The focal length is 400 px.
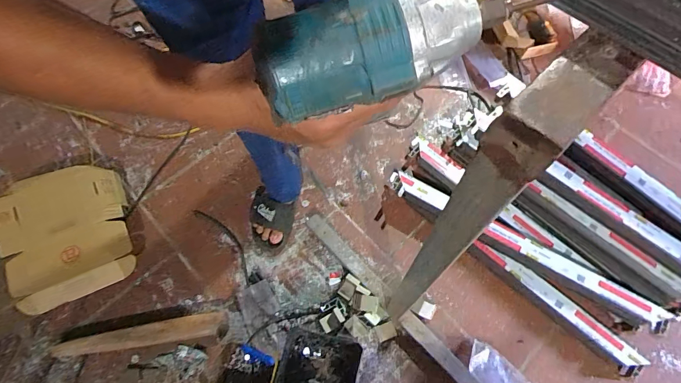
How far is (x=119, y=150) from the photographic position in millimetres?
1207

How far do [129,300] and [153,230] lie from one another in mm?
186

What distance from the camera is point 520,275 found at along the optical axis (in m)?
0.983

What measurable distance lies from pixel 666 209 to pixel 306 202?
903 millimetres

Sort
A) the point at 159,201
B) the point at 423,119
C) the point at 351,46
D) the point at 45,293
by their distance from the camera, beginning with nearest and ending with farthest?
the point at 351,46, the point at 45,293, the point at 159,201, the point at 423,119

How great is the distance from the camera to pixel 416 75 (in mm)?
212

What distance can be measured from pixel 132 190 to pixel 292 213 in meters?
0.467

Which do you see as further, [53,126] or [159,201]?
[53,126]

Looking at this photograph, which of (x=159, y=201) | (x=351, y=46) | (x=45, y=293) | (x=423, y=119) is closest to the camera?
(x=351, y=46)

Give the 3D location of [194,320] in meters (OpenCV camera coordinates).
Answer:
(-0.342, 0.303, 0.936)

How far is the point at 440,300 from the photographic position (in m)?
1.016

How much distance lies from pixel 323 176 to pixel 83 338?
28.29 inches

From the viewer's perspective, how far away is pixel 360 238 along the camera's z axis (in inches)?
42.11

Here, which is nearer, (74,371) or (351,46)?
(351,46)

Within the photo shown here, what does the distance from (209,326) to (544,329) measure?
804 millimetres

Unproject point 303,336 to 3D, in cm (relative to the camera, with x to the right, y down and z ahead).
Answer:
(-8.6, 33.8, 93.2)

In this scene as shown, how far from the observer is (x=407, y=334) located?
0.963 metres

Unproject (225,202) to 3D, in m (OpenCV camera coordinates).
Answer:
(-0.317, 0.030, 1.102)

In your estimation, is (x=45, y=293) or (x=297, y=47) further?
(x=45, y=293)

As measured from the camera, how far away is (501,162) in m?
0.268

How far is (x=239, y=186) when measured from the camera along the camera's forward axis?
44.79 inches

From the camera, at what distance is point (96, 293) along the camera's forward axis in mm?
940

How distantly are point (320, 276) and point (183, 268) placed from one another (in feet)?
1.161
